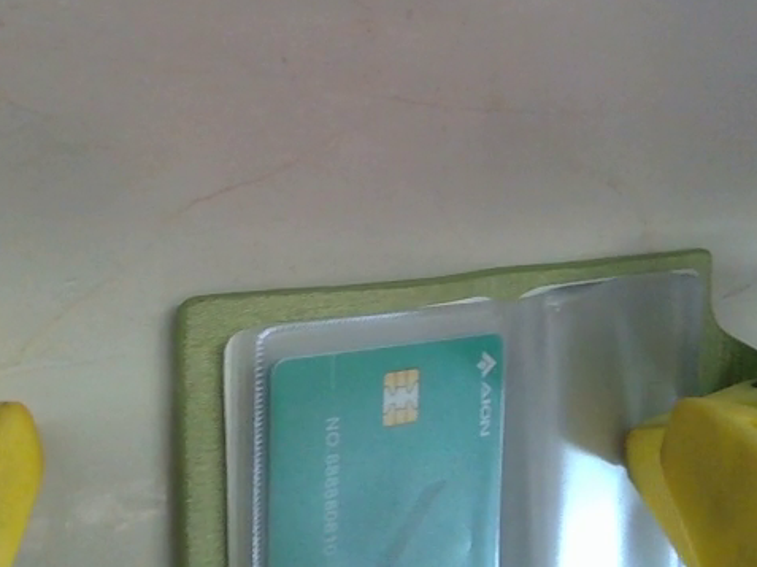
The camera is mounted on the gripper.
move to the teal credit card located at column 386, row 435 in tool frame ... Right by 1 centimetre, down by 3 centimetres, forward by 3 centimetres
